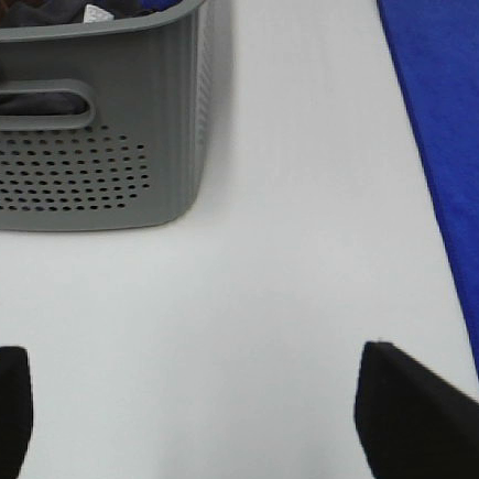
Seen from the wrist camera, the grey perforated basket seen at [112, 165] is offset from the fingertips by 50 millimeters left.
